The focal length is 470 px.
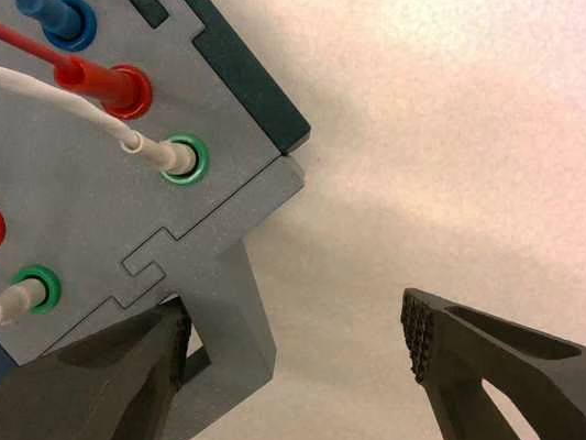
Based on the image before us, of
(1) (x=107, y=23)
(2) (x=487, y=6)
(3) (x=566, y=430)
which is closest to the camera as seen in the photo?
(3) (x=566, y=430)

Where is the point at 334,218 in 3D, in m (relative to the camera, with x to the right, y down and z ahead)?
(0.018, -0.001, 0.207)

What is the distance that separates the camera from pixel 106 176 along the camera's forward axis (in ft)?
0.414

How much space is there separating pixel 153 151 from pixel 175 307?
4.9cm

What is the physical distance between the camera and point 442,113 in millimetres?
200

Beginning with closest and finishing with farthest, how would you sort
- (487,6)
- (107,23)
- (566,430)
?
(566,430)
(107,23)
(487,6)

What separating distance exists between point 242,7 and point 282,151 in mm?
102

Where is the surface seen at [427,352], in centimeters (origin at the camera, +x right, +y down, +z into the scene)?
(3.7, 3.7, 13.2)

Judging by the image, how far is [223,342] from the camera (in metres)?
0.131

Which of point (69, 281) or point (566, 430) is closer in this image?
point (566, 430)

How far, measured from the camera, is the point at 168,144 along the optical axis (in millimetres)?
108

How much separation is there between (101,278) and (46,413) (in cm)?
6.3

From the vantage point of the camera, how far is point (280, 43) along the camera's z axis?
0.197m

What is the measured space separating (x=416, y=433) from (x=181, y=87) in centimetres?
18.8

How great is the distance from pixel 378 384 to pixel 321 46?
153mm

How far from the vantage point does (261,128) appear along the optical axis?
124 millimetres

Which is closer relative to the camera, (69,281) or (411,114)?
(69,281)

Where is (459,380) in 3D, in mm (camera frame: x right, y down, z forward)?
(42, 41, 121)

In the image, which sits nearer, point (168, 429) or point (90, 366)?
point (90, 366)

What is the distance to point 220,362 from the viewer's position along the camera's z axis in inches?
5.20

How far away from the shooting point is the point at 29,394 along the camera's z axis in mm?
74

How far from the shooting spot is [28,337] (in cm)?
13.3

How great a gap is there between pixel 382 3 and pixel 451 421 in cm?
15.9
